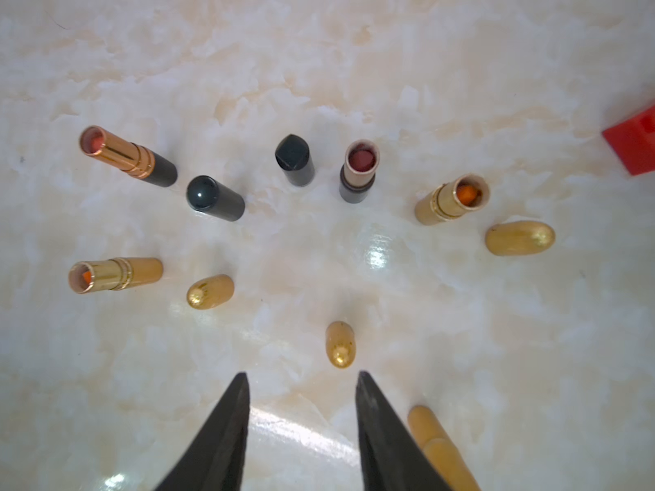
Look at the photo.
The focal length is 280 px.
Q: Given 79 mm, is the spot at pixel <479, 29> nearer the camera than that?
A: no
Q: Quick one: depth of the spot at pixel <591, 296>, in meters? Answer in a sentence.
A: The spot at pixel <591, 296> sits 0.183 m from the camera.
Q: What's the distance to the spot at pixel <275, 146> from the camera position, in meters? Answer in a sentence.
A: Measured from the camera, the spot at pixel <275, 146> is 0.188 m away.
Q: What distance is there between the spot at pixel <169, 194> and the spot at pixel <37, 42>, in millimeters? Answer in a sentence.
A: A string stretched from the spot at pixel <169, 194> to the spot at pixel <37, 42> would measure 167 mm.
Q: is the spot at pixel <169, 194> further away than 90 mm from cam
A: yes
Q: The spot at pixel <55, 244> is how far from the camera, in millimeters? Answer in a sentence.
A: Looking through the camera, the spot at pixel <55, 244> is about 188 mm away.
